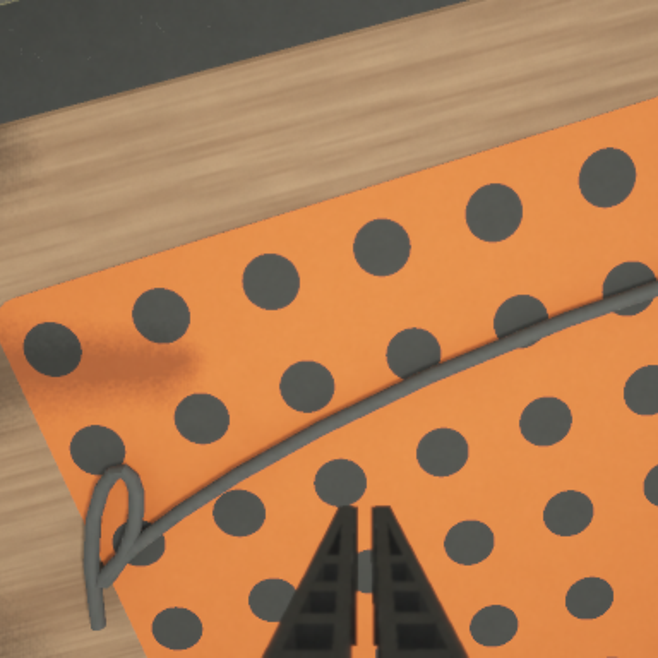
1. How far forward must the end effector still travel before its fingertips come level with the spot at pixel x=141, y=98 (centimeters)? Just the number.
13.5
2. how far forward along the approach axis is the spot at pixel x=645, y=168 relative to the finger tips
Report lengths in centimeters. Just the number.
14.2
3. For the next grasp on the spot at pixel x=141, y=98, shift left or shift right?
left
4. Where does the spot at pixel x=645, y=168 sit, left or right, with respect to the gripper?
right
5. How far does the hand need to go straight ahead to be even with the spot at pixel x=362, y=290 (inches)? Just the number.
5.4
